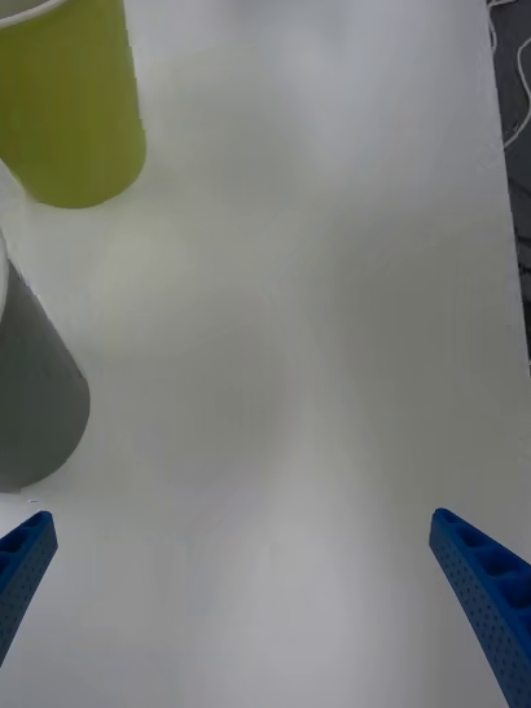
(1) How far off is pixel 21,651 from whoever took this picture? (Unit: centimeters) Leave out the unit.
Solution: 41.4
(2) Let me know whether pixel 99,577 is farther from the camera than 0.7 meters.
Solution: no
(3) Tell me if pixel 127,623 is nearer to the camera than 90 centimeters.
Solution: yes
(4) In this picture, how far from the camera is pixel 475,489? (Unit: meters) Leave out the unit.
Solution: 0.470
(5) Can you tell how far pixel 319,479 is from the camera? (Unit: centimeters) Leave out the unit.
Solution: 47.2
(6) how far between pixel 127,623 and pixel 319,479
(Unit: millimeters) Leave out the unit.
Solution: 211
